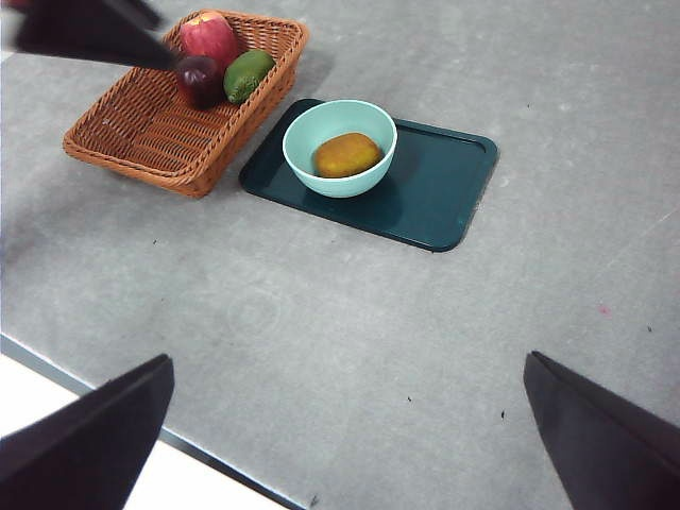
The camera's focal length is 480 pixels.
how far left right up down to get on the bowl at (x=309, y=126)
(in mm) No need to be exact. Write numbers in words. forty-three millimetres to the left; eleven millimetres up
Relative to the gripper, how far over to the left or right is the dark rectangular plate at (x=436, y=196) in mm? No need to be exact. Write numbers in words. ninety-four millimetres to the right
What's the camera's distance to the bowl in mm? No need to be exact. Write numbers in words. five hundred thirty-three millimetres
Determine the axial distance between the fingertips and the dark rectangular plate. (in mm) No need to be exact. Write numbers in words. three hundred ninety-five millimetres
